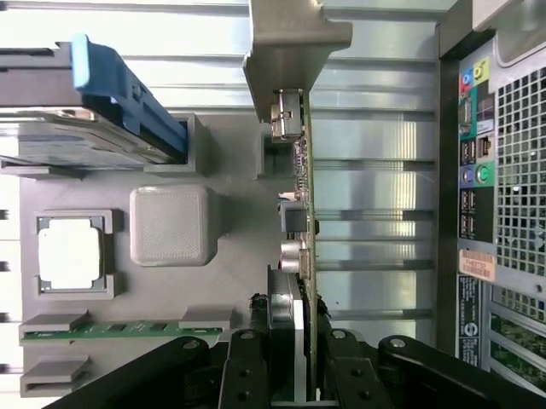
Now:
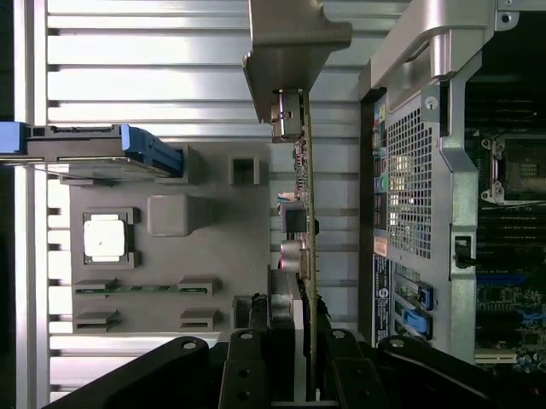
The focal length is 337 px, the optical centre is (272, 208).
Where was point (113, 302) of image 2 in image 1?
[82, 348]
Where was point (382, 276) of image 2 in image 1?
[469, 306]
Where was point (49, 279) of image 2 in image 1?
out of view
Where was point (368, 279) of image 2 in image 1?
[451, 311]
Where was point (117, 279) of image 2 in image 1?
[89, 314]
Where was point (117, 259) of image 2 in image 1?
[89, 285]
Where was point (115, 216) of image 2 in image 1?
[86, 222]
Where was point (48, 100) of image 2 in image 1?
out of view
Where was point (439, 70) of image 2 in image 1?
out of view
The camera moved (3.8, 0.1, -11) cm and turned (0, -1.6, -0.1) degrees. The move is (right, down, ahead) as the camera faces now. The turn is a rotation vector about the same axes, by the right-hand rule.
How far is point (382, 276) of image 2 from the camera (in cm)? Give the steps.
Match in image 1: (469, 306)
Lens distortion: small
With the camera's turn undone = (469, 306) rotated by (0, 1.6, 0.1) degrees = (482, 308)
Shift in x = 482 − 382 = 100 px
Pixels from centre = 482 − 272 = 210 px
Depth = (focal length × move right − pixels from centre × move ahead) / shift = (337 × 3.8 − 210 × (-11)) / 100 = (1280.6 − (-2310)) / 100 = 3590.6 / 100 = 35.9 cm
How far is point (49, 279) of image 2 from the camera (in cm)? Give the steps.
Match in image 1: out of view, so can't triangulate
Depth ≈ 37.3 cm
